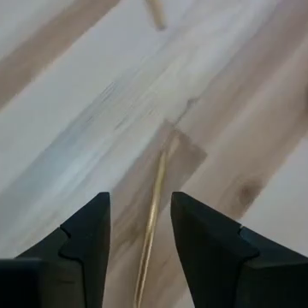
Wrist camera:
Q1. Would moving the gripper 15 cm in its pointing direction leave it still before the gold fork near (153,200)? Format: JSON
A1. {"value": false}

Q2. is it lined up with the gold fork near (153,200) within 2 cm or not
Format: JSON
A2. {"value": false}

